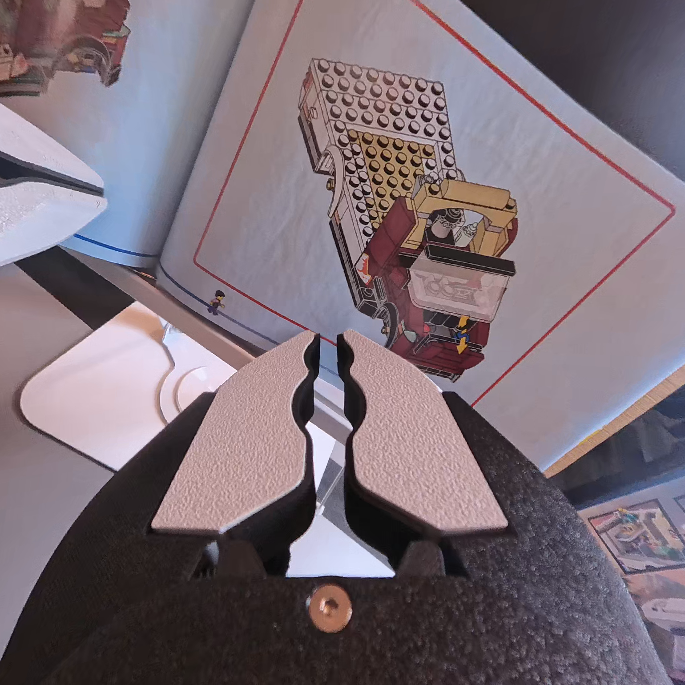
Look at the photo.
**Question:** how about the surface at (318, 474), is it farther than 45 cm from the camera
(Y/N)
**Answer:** N

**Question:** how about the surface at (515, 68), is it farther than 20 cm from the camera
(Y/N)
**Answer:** N

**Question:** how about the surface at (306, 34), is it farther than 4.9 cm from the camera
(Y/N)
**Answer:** Y

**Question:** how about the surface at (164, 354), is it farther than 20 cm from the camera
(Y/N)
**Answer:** Y

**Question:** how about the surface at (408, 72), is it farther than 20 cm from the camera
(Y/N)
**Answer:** N

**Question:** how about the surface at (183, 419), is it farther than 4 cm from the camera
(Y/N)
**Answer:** Y

